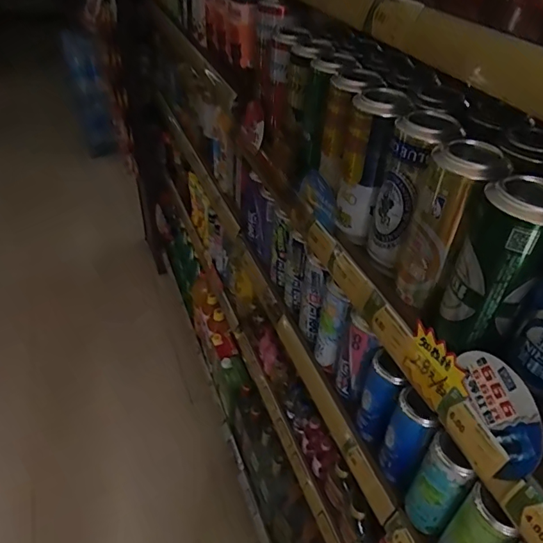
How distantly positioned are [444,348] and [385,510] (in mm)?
282

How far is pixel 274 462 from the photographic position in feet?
3.47

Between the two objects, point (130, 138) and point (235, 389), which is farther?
point (130, 138)

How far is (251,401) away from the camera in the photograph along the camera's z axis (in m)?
1.17

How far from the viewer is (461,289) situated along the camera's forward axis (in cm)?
37.9

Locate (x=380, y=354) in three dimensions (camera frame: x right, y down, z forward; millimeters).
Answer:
(134, 102, 574)

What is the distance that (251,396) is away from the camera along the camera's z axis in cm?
117.6

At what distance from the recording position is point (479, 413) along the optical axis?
0.38 m

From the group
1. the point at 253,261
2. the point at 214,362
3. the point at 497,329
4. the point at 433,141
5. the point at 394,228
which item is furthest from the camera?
the point at 214,362

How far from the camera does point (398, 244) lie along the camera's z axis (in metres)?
0.47

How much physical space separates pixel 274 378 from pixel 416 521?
49.9 cm

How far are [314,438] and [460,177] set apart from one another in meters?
0.63

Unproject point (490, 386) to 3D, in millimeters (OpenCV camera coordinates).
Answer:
(173, 91, 368)

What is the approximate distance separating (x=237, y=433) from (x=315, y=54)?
1.02 m

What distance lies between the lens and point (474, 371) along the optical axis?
15.10 inches

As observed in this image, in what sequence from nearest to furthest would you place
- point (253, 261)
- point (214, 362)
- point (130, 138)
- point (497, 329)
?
point (497, 329) → point (253, 261) → point (214, 362) → point (130, 138)

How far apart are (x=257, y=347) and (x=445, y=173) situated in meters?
0.77

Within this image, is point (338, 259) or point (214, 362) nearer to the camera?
point (338, 259)

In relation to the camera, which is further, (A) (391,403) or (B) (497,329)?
(A) (391,403)

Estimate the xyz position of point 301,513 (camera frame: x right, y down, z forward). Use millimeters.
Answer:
(62, 497, 957)

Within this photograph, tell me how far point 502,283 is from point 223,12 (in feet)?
2.27

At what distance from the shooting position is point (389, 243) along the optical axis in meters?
0.49

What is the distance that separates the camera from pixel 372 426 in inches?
23.81
